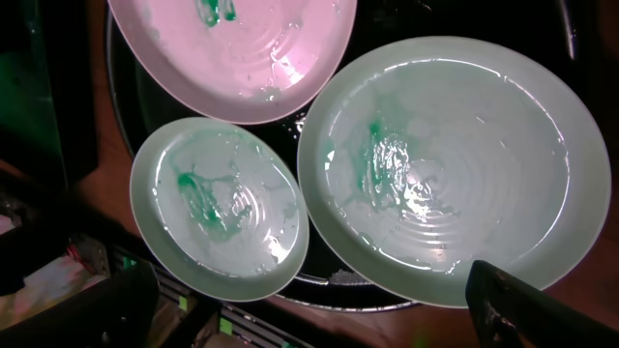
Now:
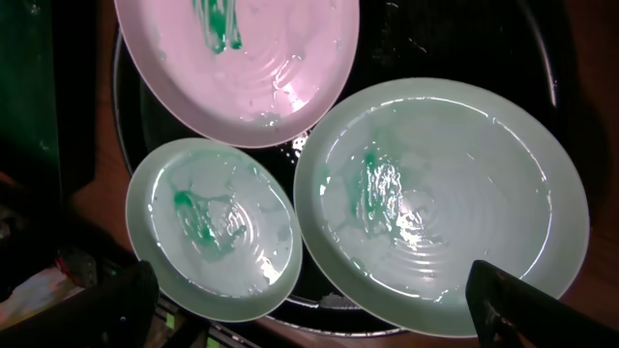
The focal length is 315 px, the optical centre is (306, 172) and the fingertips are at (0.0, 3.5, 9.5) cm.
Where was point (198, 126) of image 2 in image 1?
[197, 104]
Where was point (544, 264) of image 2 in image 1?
[560, 231]
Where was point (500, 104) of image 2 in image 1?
[512, 60]
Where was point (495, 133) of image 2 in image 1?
[507, 93]
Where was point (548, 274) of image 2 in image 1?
[564, 241]
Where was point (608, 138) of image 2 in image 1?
out of view
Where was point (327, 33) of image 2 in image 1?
out of view
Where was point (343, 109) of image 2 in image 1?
[345, 78]
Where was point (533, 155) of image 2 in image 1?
[549, 114]
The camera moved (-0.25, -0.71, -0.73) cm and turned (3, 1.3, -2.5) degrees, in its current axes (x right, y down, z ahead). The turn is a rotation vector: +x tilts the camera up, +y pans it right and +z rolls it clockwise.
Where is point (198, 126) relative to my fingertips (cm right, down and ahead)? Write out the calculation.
Same point in image 1: (197, 104)
Lens distortion: small
With the camera's turn undone = (197, 104) rotated by (-3, -1.3, 2.5) degrees = (193, 116)
Disparity in y = 116 - 126 = -10 px
Pixels from centre = 116 - 172 = -56 px
Depth = (focal length · move down - pixels from centre · move ahead) / disparity = (315 · (-0.71) - (-56) · (-0.73)) / (-10) = (-223.65 - 40.88) / (-10) = -264.53 / (-10) = 26.5 cm
Right of the camera = (x - centre x) · depth / focal length = (198 - 306) · 26.5 / 315 = -9.1 cm
Down from the camera = (y - centre y) · depth / focal length = (126 - 172) · 26.5 / 315 = -3.9 cm
Offset = (right, down, depth) - fingertips = (-9.1, -3.9, 26.5) - (0.0, 3.5, 9.5) = (-9.1, -7.4, 17.0) cm
Is that point where the fingertips would close? no
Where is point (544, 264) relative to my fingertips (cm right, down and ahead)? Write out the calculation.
Same point in image 1: (560, 231)
Lens distortion: small
With the camera's turn undone = (560, 231) rotated by (-3, -1.3, 2.5) degrees = (548, 258)
Disparity in y = 258 - 264 = -6 px, too small to triangulate
Depth by eye ≈ 19.3 cm
Right of the camera ≈ 14.8 cm
Down from the camera ≈ 5.7 cm
Offset = (right, down, depth) - fingertips = (14.8, 5.7, 19.3) - (0.0, 3.5, 9.5) = (14.8, 2.2, 9.8) cm
Is that point where the fingertips would close? no
